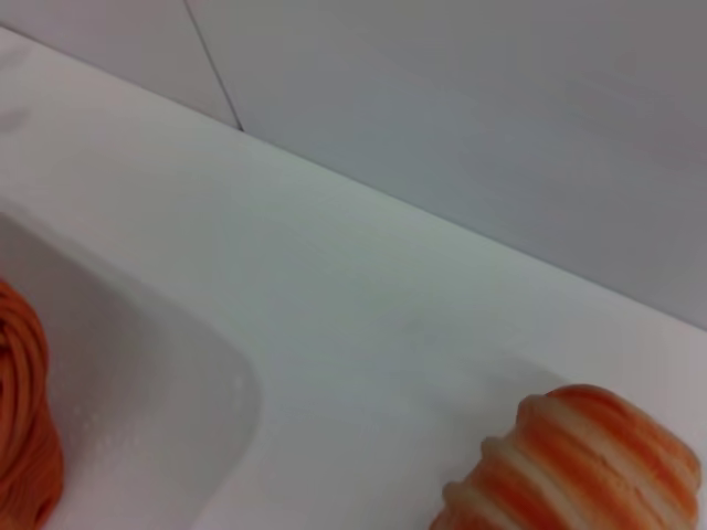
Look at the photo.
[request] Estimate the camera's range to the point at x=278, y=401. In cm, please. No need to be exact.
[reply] 29cm
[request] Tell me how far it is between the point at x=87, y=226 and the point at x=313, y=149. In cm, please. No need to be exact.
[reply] 13cm
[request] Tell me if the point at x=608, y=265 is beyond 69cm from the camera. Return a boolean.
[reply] False
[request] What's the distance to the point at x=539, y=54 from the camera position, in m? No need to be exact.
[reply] 0.21m
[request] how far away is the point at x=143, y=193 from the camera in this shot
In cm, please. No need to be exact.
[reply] 37cm
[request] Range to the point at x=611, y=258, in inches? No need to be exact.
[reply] 11in
